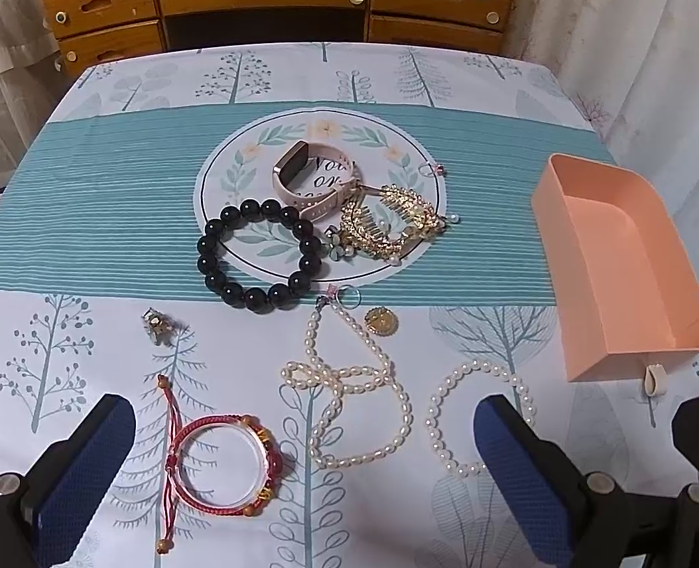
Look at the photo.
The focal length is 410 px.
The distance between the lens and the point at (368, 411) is 0.233 m.
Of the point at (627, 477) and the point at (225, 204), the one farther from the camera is the point at (225, 204).
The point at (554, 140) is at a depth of 0.389 m.
